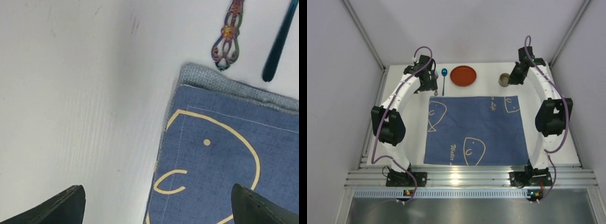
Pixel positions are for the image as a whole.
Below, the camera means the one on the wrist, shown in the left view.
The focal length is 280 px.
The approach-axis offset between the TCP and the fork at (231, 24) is 17.6 cm.
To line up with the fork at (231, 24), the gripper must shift right.
